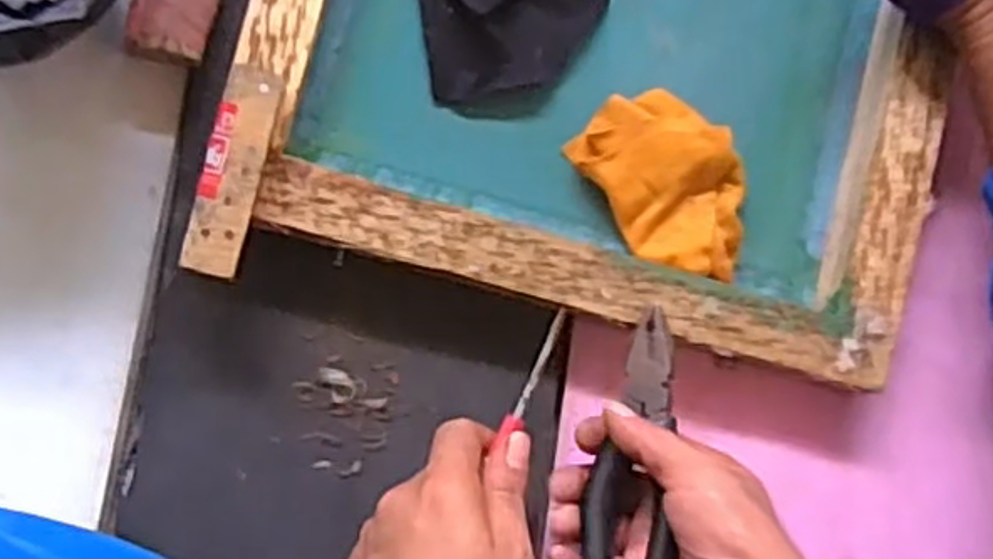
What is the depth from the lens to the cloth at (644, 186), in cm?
58.5
